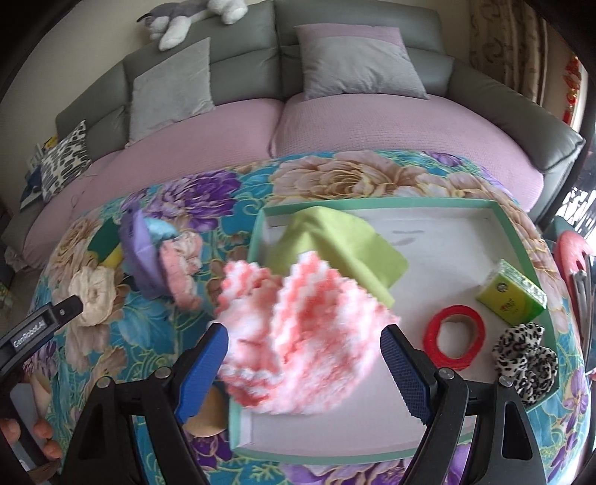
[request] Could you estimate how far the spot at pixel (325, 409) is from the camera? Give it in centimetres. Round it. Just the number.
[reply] 14
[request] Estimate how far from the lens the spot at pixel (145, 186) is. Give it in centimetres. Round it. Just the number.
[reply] 39
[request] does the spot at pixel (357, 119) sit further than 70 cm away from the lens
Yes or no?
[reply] No.
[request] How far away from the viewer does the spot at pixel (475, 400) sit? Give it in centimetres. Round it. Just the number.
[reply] 5
